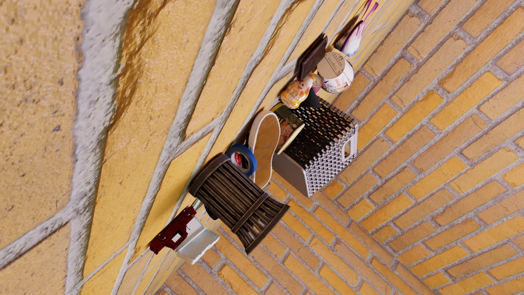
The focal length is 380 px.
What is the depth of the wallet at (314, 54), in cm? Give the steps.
Edges: (324, 33), (299, 81)
Real span across the line of sight ≈ 13.9 cm
Span in pixels = √((324 - 299)² + (81 - 33)²) = 54 px
Depth = focal length · real span / span in pixels = 380 · 13.9 / 54 = 97.8 cm
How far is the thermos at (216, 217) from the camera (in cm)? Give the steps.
Edges: (205, 209), (269, 185)
Real span across the line of sight ≈ 24.9 cm
Span in pixels = √((269 - 205)² + (209 - 185)²) = 68 px
Depth = focal length · real span / span in pixels = 380 · 24.9 / 68 = 139.1 cm
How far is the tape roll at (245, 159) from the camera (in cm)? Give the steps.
Edges: (230, 146), (254, 171)
Real span across the line of sight ≈ 9.6 cm
Span in pixels = √((254 - 230)² + (171 - 146)²) = 35 px
Depth = focal length · real span / span in pixels = 380 · 9.6 / 35 = 104.2 cm
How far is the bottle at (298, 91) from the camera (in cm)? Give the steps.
Edges: (313, 75), (284, 105)
Real span across the line of sight ≈ 11.5 cm
Span in pixels = √((313 - 284)² + (105 - 75)²) = 42 px
Depth = focal length · real span / span in pixels = 380 · 11.5 / 42 = 104.0 cm
